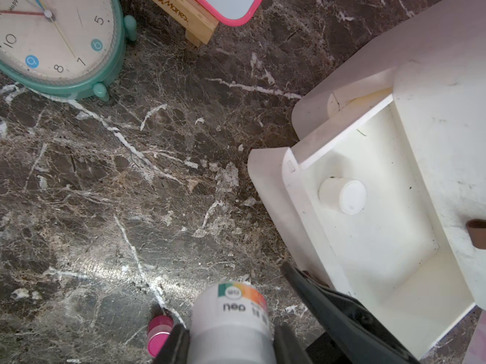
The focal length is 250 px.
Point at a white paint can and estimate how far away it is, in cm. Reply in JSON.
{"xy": [231, 359], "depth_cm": 6.9}
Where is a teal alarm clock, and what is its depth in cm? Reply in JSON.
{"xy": [43, 35], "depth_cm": 22.3}
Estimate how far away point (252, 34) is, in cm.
30.9
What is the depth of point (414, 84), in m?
0.175
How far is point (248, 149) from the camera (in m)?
0.327
